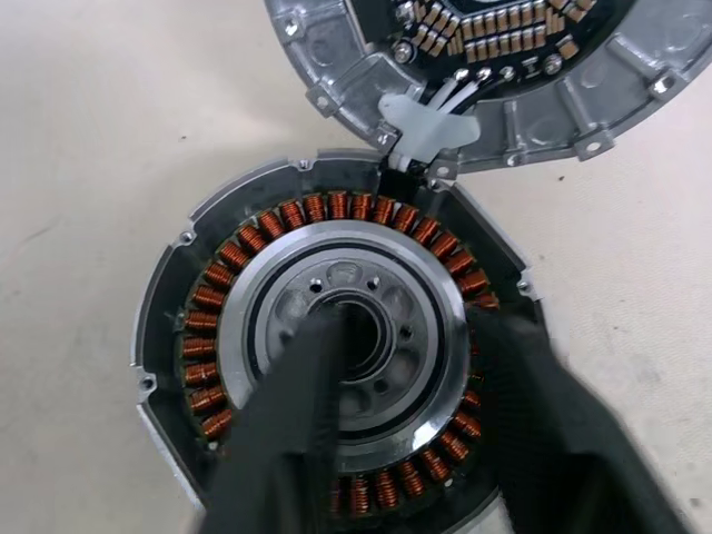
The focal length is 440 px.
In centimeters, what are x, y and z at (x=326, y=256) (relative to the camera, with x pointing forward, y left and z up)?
(10.5, 0.6, 0.3)

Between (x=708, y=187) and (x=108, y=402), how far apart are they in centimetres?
19.6

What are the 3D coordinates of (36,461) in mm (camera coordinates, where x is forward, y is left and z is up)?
(112, 82, -50)

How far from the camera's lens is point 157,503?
0.111 metres

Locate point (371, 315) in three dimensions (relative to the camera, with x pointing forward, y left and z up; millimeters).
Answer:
(103, -5, -11)

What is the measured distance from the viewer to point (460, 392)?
98mm

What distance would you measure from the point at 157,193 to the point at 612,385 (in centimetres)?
14.6

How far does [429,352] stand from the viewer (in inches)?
3.95

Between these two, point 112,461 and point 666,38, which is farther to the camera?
point 112,461

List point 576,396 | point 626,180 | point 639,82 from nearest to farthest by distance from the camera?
point 576,396 < point 639,82 < point 626,180

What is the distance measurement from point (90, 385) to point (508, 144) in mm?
124

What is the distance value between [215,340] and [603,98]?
100 millimetres

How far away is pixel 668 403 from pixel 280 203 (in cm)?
12.2

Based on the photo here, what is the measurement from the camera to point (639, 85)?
8.7 cm

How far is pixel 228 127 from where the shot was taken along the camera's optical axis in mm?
141

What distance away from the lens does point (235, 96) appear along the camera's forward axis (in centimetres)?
14.4

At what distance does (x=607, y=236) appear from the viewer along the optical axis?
13.7 cm

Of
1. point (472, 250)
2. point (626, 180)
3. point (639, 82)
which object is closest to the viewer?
point (639, 82)

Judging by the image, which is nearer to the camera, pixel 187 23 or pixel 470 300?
pixel 470 300

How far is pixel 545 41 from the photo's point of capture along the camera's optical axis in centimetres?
8.9

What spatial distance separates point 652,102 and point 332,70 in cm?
6.7

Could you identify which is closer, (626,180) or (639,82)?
(639,82)

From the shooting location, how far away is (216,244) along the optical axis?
107 millimetres
